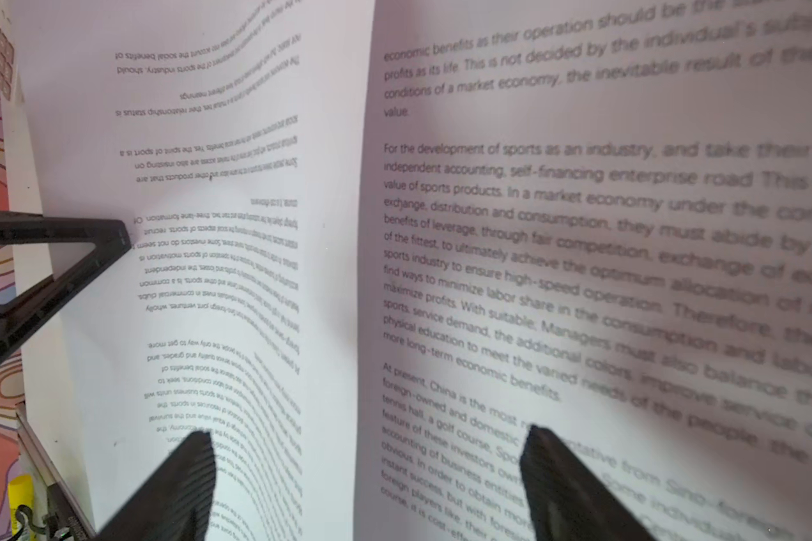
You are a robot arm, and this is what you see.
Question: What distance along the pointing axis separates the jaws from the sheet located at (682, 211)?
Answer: Approx. 0.9 inches.

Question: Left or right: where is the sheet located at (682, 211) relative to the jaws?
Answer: Going by the photo, right.

